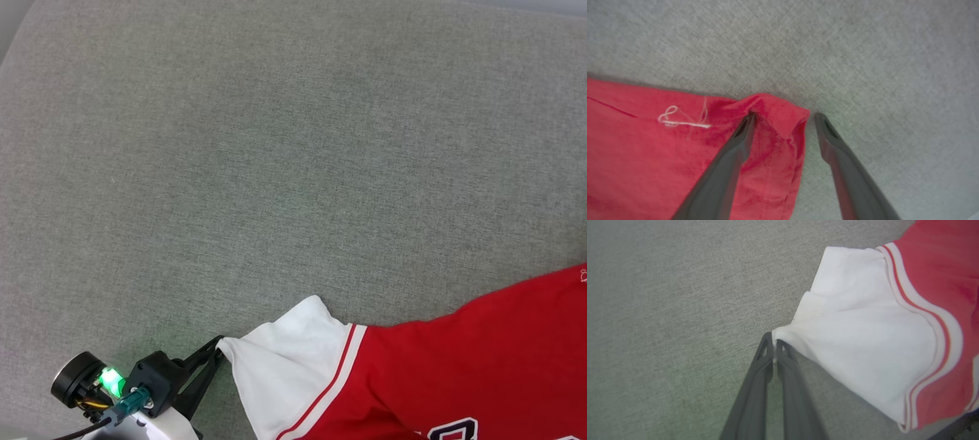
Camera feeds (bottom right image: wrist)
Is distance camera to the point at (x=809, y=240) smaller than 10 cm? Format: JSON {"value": false}
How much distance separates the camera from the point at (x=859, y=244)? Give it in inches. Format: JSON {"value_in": 5.7}
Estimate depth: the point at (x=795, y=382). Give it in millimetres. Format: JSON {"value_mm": 66}
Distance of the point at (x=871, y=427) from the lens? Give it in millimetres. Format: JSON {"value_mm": 99}
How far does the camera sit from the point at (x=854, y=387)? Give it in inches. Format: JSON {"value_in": 4.0}
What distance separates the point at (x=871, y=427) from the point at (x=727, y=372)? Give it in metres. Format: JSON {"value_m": 0.109}
